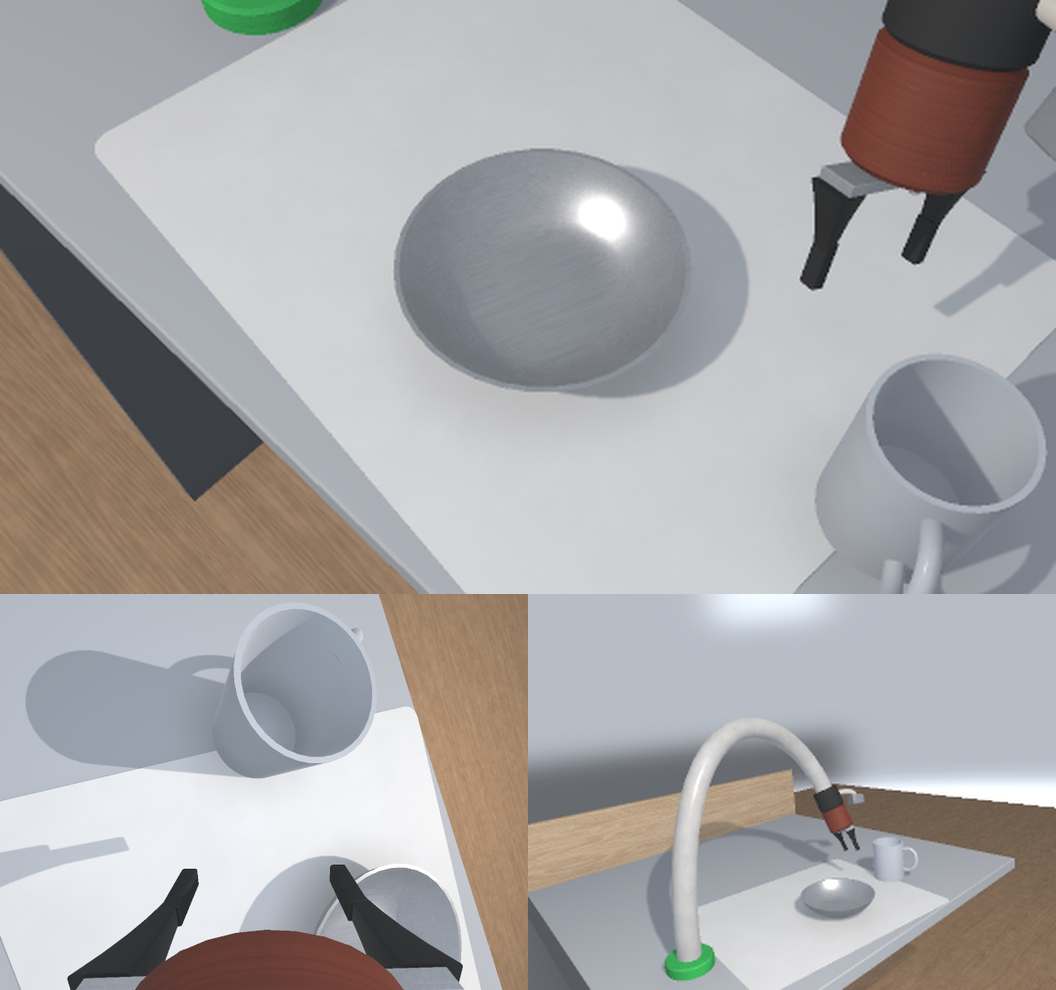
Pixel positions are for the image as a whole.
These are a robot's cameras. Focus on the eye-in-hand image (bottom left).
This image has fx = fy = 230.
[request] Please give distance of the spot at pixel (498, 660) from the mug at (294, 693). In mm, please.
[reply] 2494 mm
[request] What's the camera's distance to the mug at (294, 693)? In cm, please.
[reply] 17.8 cm
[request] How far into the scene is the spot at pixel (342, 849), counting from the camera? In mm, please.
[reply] 223 mm
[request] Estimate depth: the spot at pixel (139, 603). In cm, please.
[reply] 17.3 cm
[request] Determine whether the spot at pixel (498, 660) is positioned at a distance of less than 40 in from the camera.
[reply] No
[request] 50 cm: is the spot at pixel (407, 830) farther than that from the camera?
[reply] No
